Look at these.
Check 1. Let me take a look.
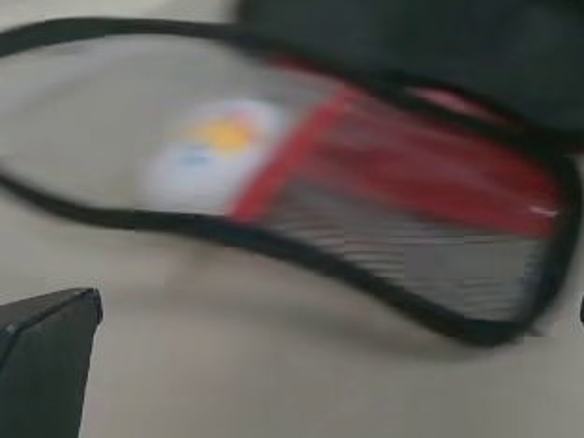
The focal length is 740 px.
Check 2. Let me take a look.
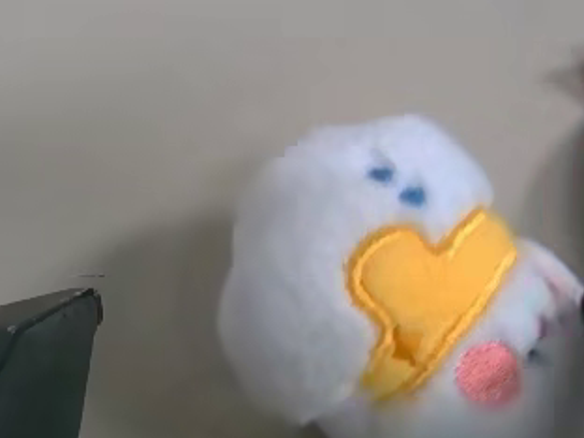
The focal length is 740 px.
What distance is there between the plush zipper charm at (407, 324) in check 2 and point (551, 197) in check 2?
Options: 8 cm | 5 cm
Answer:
8 cm
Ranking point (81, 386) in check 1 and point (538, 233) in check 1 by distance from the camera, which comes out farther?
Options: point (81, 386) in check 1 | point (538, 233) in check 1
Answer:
point (538, 233) in check 1
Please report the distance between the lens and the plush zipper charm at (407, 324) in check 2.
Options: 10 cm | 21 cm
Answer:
10 cm
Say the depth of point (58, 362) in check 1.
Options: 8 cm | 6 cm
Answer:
8 cm
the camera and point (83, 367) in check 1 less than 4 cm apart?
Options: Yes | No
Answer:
No
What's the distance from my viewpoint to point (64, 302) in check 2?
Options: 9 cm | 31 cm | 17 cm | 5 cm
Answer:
9 cm
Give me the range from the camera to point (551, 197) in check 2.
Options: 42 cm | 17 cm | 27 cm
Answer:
17 cm
